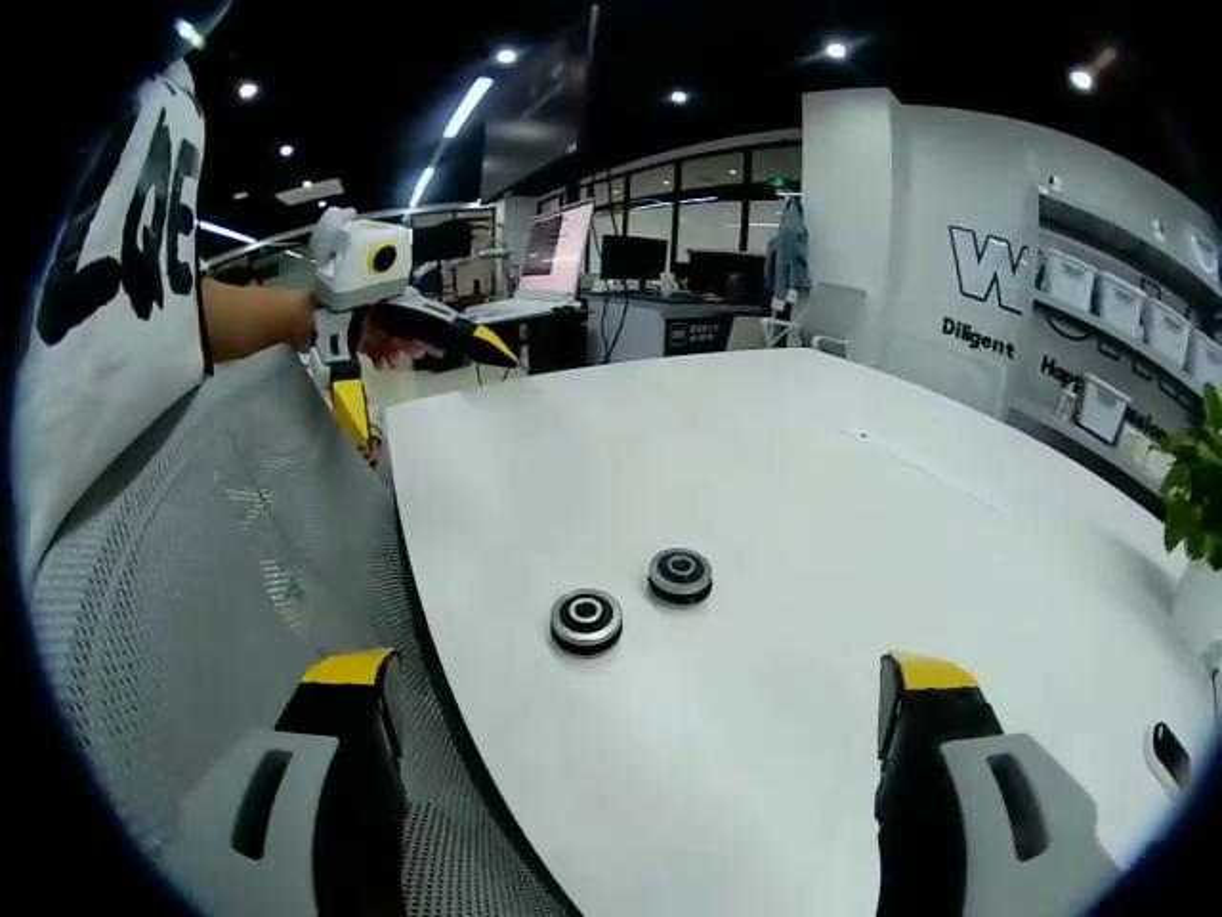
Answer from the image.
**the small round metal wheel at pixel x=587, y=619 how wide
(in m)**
It measures about 0.040 meters.

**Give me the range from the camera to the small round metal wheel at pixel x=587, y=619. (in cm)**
Around 22.4 centimeters.

